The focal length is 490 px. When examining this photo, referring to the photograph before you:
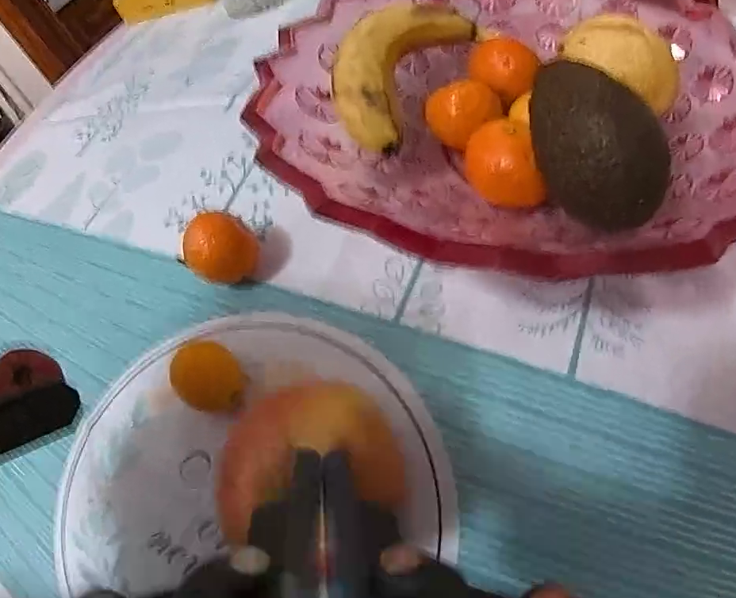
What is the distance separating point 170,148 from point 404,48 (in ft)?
0.66

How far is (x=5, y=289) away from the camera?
0.32 meters

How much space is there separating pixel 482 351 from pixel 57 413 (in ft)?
0.54

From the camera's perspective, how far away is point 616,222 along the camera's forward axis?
0.17m

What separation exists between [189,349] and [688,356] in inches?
8.71

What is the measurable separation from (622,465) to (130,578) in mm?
221

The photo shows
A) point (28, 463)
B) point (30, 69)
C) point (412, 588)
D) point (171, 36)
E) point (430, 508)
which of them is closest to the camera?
point (412, 588)

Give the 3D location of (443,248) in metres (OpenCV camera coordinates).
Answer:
(0.023, -0.015, 0.146)

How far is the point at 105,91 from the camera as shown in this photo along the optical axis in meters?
0.45

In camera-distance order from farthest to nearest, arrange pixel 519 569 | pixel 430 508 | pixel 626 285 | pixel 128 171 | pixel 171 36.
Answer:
pixel 171 36 → pixel 128 171 → pixel 626 285 → pixel 430 508 → pixel 519 569

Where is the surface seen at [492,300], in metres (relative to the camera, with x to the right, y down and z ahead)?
(0.056, 0.000, 0.213)

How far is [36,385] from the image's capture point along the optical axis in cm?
13.0

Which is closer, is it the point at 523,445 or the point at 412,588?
the point at 412,588

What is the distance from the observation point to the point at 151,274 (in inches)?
10.80

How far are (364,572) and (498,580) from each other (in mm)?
106

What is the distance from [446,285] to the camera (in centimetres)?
22.2

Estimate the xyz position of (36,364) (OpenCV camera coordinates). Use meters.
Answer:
(-0.114, 0.021, 0.137)

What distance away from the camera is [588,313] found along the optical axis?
19.8 centimetres

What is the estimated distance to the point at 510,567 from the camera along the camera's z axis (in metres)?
0.15

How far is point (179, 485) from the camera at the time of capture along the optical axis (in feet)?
0.66

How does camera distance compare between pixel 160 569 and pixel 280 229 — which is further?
pixel 280 229

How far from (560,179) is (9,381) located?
213mm
